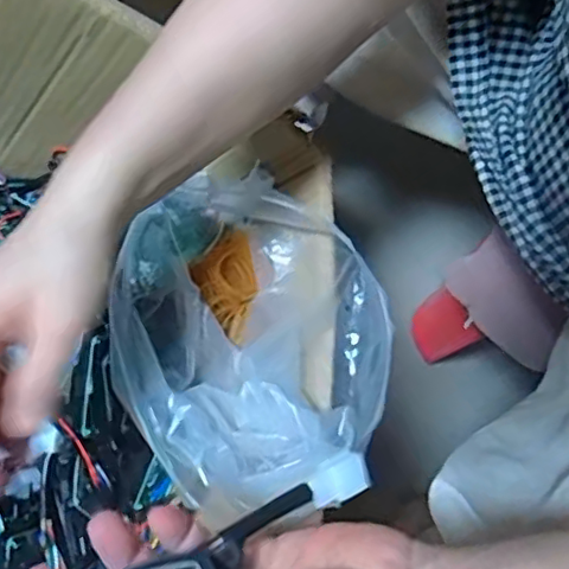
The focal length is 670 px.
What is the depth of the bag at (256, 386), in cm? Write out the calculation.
Edges: (250, 171), (250, 511)
True size ≈ 22.8 cm
Size in pixels = 511 - 171 = 340 px
Distance from the camera = focal length * true size / size in pixels = 670 * 22.8 / 340 = 44.9 cm
